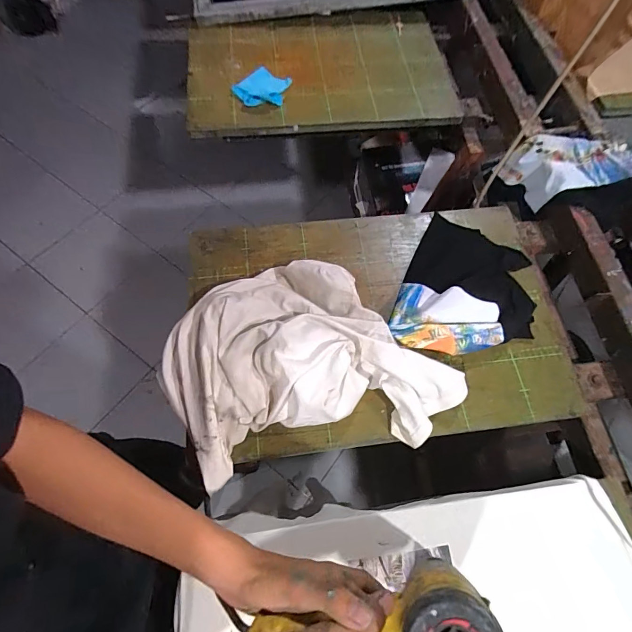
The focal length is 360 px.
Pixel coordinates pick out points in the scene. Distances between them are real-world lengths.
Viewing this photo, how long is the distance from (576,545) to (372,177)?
1.123 meters

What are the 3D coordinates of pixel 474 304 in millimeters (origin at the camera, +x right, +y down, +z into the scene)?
(246, -17, 560)

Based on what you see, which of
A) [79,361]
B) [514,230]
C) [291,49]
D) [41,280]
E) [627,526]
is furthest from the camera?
[41,280]

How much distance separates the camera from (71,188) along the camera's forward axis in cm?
197.8

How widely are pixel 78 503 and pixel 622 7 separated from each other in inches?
47.55

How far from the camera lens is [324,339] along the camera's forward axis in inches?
18.91

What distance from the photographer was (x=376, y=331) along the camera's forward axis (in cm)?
53.0

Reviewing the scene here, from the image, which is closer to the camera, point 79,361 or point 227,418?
point 227,418

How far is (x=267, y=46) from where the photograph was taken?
90.3cm

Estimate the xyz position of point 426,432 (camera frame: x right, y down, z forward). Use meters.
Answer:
(0.150, 0.160, 0.486)

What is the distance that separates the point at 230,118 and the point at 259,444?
2.273 feet

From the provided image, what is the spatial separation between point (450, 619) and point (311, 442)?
0.289 metres

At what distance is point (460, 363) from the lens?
55.5 cm

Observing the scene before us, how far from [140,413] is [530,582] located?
4.359ft

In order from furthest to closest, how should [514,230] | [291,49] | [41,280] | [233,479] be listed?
1. [41,280]
2. [233,479]
3. [291,49]
4. [514,230]

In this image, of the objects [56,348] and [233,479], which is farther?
[56,348]

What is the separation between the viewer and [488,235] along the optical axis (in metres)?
0.645

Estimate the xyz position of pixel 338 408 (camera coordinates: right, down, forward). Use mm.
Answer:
(31, 123, 476)

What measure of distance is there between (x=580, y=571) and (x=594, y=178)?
0.638 metres

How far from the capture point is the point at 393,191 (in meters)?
1.231

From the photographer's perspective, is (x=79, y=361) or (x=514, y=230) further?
(x=79, y=361)

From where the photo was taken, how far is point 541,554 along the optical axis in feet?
1.561

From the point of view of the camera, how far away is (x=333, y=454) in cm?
135.5
